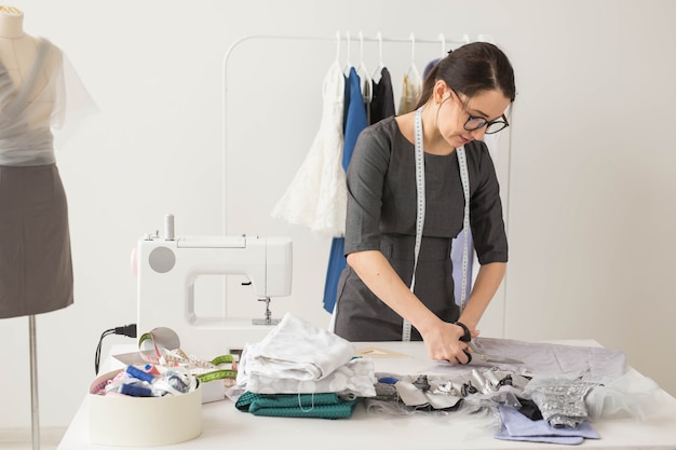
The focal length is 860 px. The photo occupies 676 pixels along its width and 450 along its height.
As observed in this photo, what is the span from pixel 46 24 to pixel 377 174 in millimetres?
2092

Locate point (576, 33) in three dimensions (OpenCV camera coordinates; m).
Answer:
(1.10, -0.88, 3.98)

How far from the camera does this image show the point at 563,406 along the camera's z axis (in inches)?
67.8

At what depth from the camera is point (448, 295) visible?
8.28 ft

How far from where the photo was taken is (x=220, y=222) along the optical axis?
3883 mm

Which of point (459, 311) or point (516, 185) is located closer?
point (459, 311)

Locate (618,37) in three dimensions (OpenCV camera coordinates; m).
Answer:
(1.30, -0.87, 4.01)

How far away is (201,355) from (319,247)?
5.60ft

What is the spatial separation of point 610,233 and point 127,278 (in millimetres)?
2278

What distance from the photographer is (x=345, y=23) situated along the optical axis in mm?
3844

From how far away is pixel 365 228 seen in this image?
7.48 ft

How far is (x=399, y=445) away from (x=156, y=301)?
0.90 meters

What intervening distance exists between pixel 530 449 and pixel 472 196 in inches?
40.1

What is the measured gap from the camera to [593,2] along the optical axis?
397cm

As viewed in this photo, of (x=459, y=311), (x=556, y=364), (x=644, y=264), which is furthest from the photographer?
(x=644, y=264)

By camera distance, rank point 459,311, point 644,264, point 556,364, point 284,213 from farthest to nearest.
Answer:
point 644,264 > point 284,213 > point 459,311 > point 556,364

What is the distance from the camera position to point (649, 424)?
1.76m

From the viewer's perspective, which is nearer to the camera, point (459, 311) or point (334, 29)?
point (459, 311)

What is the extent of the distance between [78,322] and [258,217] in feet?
3.11

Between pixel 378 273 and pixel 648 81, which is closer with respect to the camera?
pixel 378 273

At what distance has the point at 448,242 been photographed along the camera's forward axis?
2.51 m

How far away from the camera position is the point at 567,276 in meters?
4.14

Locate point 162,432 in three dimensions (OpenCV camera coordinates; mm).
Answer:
(-326, 385, 1604)
